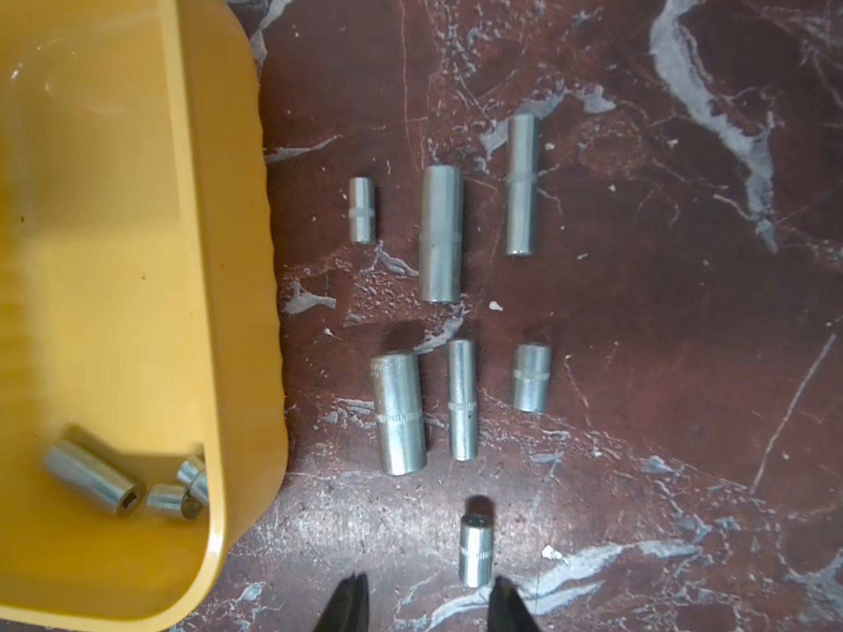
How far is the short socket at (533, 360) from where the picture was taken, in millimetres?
168 mm
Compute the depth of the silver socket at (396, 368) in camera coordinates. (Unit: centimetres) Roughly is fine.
17 cm
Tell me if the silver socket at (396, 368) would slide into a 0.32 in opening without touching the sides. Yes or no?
no
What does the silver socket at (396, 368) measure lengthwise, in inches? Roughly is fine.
2 in
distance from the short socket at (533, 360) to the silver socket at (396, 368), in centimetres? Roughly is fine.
5 cm
